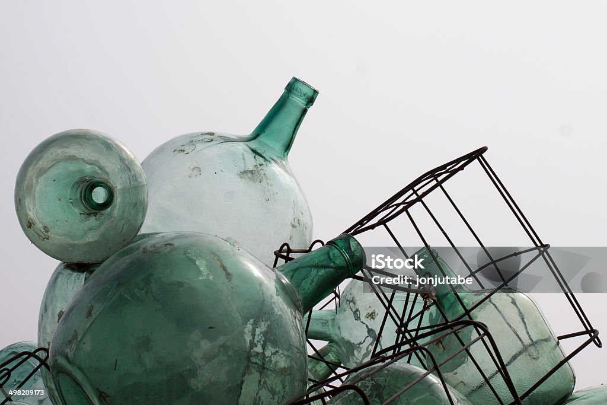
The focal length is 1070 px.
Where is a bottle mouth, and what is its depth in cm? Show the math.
Location: (95, 194)
Endpoints: (74, 185), (112, 201)
Size in the image = sqrt((112 - 74)**2 + (201 - 185)**2) = 41 px
Actual size ~ 6.3 cm
Distance from the camera = focal length * actual size / size in the image = 1070 * 6.3 / 41 = 164.4 cm
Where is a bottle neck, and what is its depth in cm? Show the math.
Location: (323, 269)
Endpoints: (295, 288), (360, 245)
Size in the image = sqrt((360 - 295)**2 + (288 - 245)**2) = 78 px
Actual size ~ 12.6 cm
Distance from the camera = focal length * actual size / size in the image = 1070 * 12.6 / 78 = 172.8 cm
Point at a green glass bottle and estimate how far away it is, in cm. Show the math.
Location: (234, 181)
Endpoints: (147, 216), (287, 161)
Size in the image = sqrt((287 - 147)**2 + (216 - 161)**2) = 150 px
Actual size ~ 28.1 cm
Distance from the camera = focal length * actual size / size in the image = 1070 * 28.1 / 150 = 200.4 cm
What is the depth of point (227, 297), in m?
1.49
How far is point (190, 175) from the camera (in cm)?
198.6
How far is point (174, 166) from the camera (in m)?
2.00
